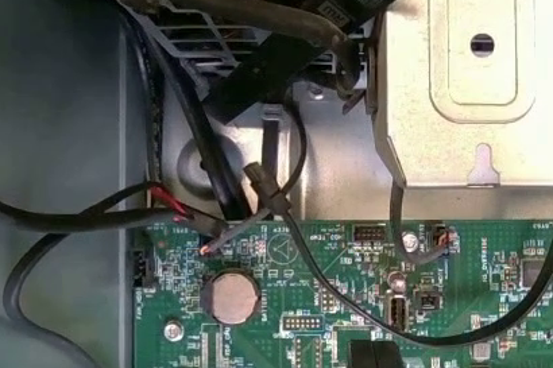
If this photo were flipped top to bottom, which half would the metal bracket appear in, left or right?
right
From the camera's view, can you rule out the metal bracket being to the right of the coin battery located at (231, 294)?
no
With y measured downward from the top of the image, whose center has the higher y number, the coin battery located at (231, 294) or the metal bracket?
the coin battery
If a loop walks image rows from top to bottom, which of the coin battery located at (231, 294) or the metal bracket does it hit last?
the coin battery
A robot reported the coin battery located at (231, 294) as the more distant object compared with the metal bracket. Was that report accurate?
yes
